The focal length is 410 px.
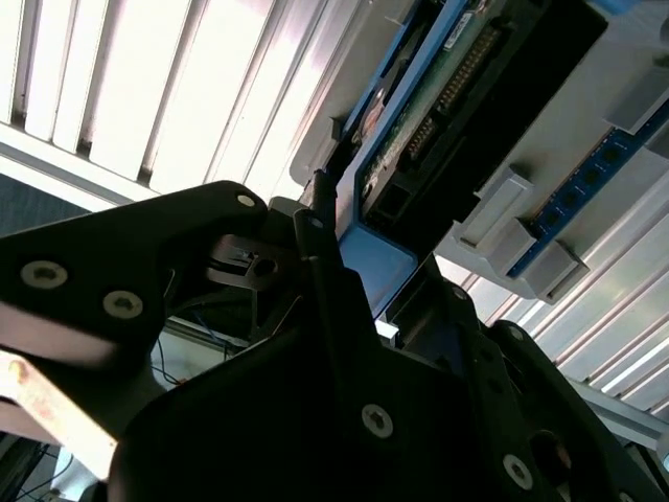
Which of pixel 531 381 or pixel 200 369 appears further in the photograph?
pixel 200 369

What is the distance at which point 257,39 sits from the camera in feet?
0.74

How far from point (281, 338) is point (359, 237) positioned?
40 millimetres

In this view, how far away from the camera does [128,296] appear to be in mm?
68

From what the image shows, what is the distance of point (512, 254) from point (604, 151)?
0.08 m

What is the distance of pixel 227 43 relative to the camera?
0.23m

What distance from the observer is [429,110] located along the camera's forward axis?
0.335 ft

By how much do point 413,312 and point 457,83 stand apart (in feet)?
0.21

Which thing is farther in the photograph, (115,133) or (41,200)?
(41,200)

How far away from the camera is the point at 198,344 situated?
4.186 ft

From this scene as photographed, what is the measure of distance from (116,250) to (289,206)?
0.06 metres

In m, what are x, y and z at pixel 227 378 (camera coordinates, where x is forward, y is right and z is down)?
(0.067, -0.017, 0.021)

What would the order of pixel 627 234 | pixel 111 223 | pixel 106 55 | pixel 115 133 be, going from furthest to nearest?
1. pixel 627 234
2. pixel 115 133
3. pixel 106 55
4. pixel 111 223

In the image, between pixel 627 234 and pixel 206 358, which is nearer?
pixel 627 234

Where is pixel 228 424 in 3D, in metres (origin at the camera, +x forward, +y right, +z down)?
(0.060, -0.015, 0.026)

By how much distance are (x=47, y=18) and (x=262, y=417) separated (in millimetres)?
263

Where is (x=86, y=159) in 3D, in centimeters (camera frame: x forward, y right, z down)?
(26.6, -16.0, -5.8)

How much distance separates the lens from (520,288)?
30.4cm

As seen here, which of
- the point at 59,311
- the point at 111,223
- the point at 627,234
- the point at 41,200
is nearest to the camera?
the point at 59,311

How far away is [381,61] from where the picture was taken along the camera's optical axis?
0.22 meters

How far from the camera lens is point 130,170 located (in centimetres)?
26.9

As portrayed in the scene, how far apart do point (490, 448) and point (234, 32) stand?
0.762 ft

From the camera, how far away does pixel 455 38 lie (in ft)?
0.37
